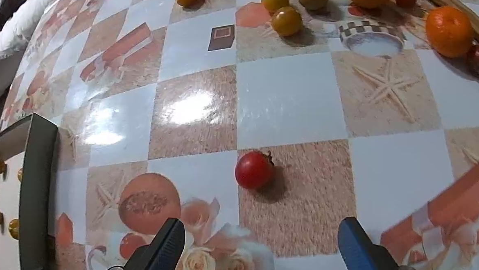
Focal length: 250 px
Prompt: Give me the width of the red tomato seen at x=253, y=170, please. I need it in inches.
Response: 0.9 inches

